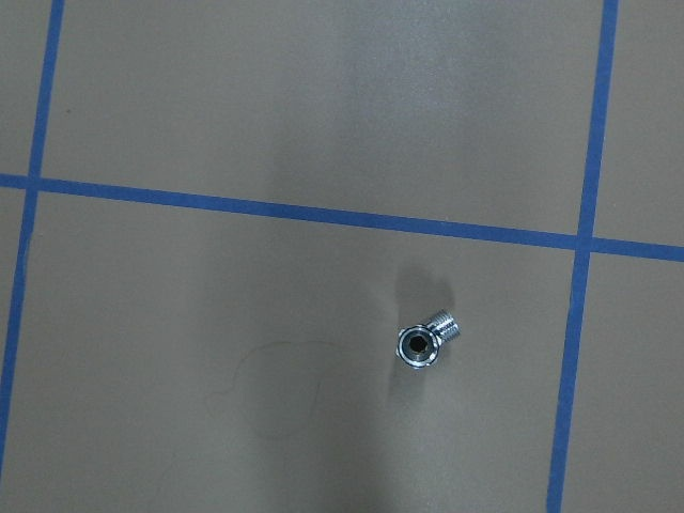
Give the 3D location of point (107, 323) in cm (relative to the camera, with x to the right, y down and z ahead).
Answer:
(-17.3, 5.1, 36.3)

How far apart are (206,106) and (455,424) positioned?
287mm

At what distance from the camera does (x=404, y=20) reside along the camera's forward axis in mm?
348

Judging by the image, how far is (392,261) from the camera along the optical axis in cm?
34.5

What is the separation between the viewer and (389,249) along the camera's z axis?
346 millimetres

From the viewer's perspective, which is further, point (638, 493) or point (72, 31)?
point (72, 31)

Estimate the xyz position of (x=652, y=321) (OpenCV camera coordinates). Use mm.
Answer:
(207, 44, 328)

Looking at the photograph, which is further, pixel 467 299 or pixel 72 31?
pixel 72 31

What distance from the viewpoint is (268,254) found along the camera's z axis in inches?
13.90

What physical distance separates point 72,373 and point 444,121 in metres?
0.33

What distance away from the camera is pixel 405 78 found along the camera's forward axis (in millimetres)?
347

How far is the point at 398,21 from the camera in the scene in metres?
0.35

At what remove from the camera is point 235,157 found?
35.7cm

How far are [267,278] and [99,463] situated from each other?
7.28 inches

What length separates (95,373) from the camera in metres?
0.36

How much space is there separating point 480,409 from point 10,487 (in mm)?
352

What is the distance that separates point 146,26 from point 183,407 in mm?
282

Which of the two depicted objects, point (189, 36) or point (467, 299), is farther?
point (189, 36)

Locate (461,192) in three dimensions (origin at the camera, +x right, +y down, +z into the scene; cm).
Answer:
(8.2, -4.3, 34.2)

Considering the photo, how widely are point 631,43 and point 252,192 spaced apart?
0.28 meters

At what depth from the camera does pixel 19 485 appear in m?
0.37
